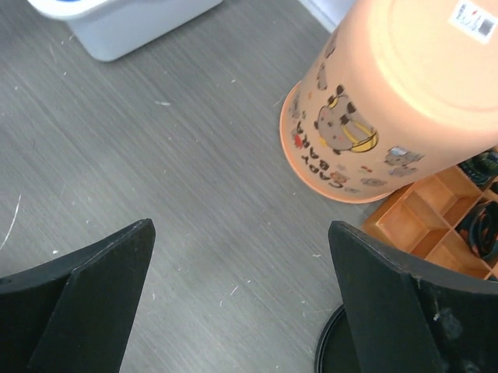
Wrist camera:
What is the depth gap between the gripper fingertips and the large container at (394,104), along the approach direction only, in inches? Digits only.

6.0

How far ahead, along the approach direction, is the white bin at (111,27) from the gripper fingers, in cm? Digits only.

35.3

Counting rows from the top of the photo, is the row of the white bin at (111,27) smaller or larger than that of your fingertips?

smaller

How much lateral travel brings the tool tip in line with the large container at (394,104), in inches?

5.4 right

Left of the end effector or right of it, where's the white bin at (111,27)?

left

